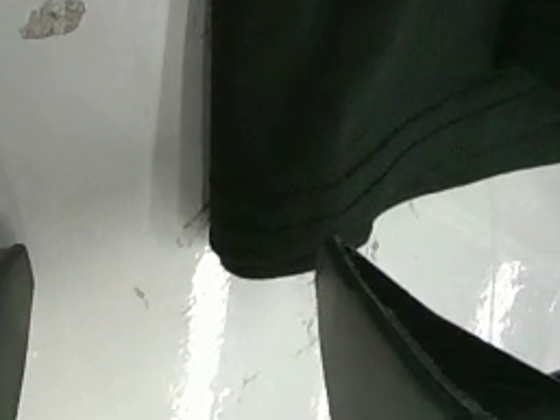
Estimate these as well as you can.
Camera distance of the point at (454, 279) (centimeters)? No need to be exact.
24 cm
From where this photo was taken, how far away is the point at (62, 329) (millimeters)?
162 mm
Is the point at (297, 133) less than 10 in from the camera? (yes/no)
yes
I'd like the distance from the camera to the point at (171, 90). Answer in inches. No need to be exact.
6 in
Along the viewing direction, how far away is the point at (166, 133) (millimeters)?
155 mm
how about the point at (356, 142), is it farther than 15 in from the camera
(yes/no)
no
